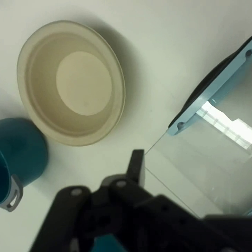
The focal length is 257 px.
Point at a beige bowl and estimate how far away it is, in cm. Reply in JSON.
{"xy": [72, 84], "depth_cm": 36.6}
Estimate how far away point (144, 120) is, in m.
0.35
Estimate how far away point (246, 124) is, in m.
0.31
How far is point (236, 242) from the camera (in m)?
0.08
